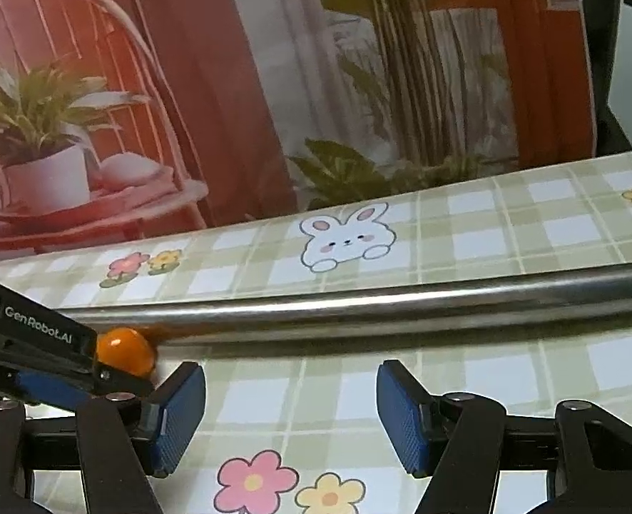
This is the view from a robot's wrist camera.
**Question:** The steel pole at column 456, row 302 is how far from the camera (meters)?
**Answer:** 0.276

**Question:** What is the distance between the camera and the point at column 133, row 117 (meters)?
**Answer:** 0.631

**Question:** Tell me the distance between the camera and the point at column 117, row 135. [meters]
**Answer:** 0.644

